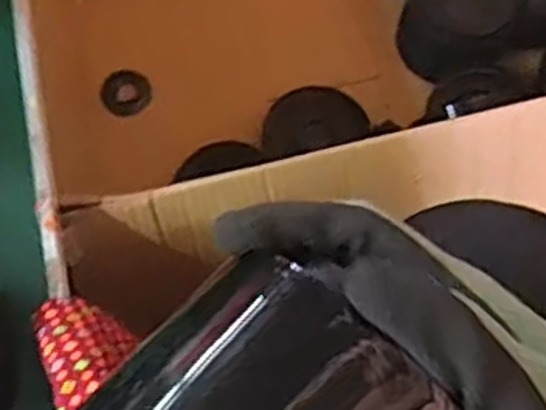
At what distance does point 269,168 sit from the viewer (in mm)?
646

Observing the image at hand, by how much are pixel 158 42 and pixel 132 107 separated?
3.48 inches

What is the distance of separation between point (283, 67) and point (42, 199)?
0.54 metres

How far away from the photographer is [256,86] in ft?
3.54

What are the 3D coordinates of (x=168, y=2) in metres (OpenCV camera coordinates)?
(-0.130, -0.250, 1.072)

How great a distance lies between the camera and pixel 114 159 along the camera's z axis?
3.416 feet

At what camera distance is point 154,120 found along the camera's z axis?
1064mm

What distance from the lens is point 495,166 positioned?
68.5 cm

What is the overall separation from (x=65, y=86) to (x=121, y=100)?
0.07 m

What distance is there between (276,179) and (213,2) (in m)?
0.50

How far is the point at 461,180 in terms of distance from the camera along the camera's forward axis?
0.68 metres

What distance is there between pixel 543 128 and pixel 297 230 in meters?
0.45

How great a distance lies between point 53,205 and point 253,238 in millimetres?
338

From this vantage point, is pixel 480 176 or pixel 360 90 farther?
pixel 360 90

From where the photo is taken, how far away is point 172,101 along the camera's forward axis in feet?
3.52

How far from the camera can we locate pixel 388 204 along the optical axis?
67.9cm

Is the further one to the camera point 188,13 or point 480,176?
point 188,13

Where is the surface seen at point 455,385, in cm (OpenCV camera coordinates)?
(5.3, 5.3, 25.6)

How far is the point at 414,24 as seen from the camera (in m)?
1.06

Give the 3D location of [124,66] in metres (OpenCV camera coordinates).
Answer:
(-0.183, -0.171, 1.063)
